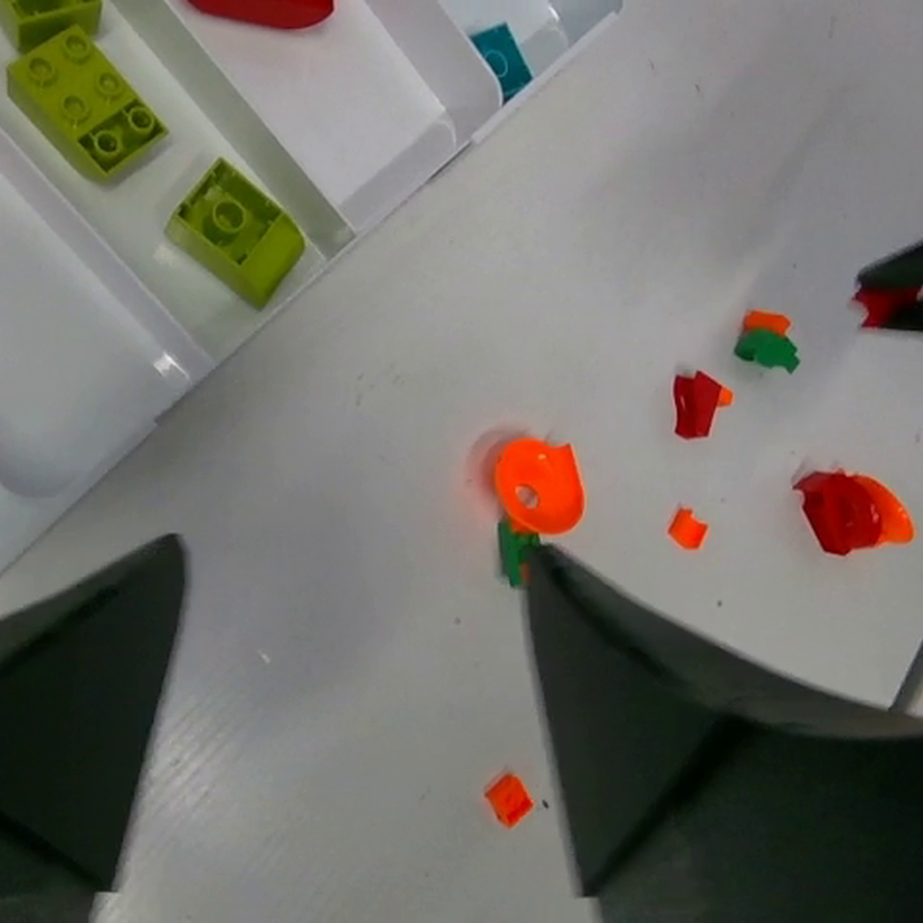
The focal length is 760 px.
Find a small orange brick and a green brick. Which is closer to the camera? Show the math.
Small orange brick: pixel (506, 793), depth ≈ 34.4 cm
Green brick: pixel (66, 85), depth ≈ 26.5 cm
Depths: 26.5 < 34.4
Answer: green brick
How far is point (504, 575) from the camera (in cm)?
35.7
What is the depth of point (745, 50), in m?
0.461
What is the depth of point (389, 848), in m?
0.323
